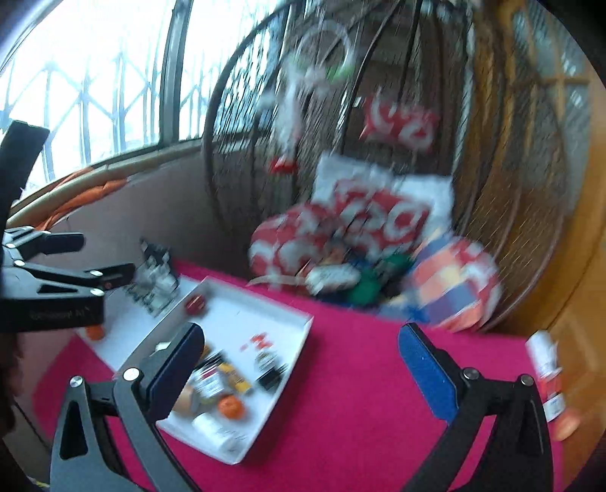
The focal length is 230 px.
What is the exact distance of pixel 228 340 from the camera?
415mm

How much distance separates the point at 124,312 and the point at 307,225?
21.49 inches

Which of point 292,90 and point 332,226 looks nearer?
point 292,90

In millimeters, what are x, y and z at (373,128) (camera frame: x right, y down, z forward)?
(286, -500, 791)

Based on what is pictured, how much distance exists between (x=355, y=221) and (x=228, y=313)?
55.1cm

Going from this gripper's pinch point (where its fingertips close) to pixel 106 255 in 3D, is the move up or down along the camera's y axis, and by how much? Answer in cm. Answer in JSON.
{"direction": "up", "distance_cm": 3.6}

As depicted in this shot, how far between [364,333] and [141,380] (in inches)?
18.24

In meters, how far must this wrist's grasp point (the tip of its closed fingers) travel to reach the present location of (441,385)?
0.083

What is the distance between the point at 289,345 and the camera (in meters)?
0.426

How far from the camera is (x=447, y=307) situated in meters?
0.493

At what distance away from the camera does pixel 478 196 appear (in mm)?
703

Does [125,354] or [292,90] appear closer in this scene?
[125,354]

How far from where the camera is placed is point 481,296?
425 millimetres

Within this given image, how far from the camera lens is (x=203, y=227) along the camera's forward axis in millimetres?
790

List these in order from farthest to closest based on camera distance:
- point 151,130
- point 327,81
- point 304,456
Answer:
point 151,130 → point 327,81 → point 304,456

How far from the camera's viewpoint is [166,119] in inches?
22.90

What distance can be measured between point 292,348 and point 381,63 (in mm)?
984

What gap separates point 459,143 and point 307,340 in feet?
3.796

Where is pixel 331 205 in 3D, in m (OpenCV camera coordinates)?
(0.114, -0.186, 0.848)

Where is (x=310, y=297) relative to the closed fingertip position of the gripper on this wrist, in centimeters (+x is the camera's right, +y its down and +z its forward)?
(2.4, 7.0, 45.3)

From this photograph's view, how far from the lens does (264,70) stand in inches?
20.21

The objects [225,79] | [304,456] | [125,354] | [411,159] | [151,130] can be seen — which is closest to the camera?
[304,456]

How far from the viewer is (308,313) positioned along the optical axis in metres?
0.500

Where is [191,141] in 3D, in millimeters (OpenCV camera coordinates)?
(-379, -394, 677)

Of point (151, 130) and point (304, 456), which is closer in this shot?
point (304, 456)

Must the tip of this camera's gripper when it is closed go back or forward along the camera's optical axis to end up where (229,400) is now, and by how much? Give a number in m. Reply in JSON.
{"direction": "forward", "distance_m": 0.163}

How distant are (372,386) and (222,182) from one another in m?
0.573
